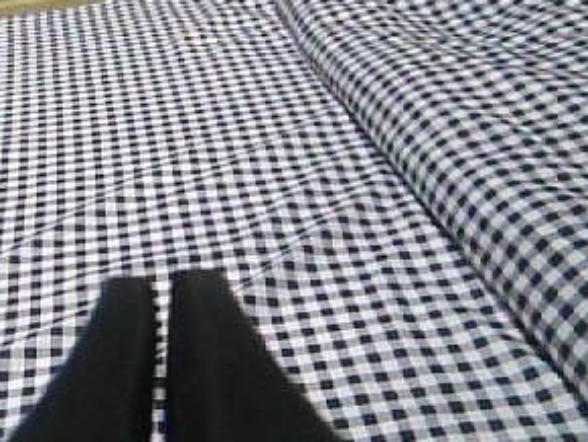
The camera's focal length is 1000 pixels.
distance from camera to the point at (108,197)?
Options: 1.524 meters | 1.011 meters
1.011 meters
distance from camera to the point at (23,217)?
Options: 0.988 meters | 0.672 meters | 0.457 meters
0.988 meters
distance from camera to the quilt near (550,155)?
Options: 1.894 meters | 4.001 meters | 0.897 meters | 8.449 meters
0.897 meters
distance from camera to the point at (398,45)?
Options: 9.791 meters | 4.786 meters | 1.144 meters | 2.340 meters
1.144 meters
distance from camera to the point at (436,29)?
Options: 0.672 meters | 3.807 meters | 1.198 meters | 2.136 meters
1.198 meters
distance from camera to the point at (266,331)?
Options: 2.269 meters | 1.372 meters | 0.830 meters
0.830 meters
